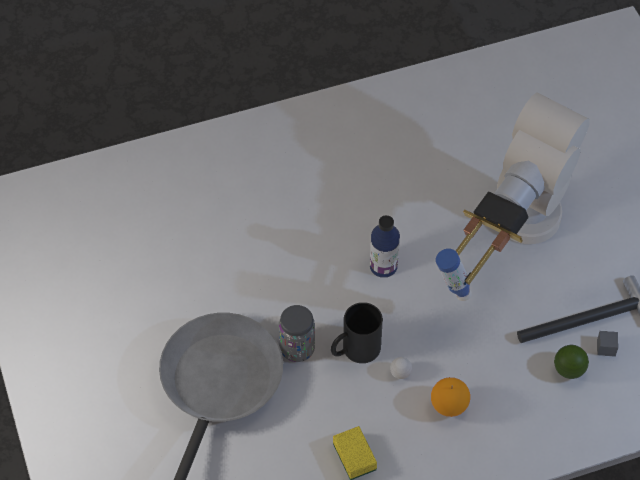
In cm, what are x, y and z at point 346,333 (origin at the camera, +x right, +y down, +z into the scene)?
(5.1, 18.0, 310.9)

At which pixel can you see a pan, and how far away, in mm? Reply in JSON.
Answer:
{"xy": [219, 372], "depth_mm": 3164}

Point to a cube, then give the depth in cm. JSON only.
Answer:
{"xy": [607, 343], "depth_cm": 316.3}

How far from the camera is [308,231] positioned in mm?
3350

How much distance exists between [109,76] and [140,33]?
0.168 metres

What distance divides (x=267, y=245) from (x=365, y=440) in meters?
0.500

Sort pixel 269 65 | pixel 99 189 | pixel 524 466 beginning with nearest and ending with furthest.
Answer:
pixel 524 466 → pixel 99 189 → pixel 269 65

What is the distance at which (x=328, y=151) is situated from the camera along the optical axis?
346.3cm

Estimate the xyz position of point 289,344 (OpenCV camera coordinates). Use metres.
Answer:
(-0.059, 0.202, 3.122)

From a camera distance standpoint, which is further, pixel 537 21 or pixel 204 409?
pixel 537 21

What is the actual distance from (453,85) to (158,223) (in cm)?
72.7

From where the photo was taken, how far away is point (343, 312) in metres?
3.243

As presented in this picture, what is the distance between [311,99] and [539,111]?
0.612 meters

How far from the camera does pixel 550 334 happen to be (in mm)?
3205

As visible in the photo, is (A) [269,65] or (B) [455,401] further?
(A) [269,65]

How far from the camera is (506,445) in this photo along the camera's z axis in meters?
3.082

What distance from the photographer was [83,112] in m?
4.287

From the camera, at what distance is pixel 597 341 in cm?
320.0

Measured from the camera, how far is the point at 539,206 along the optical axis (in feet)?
10.557
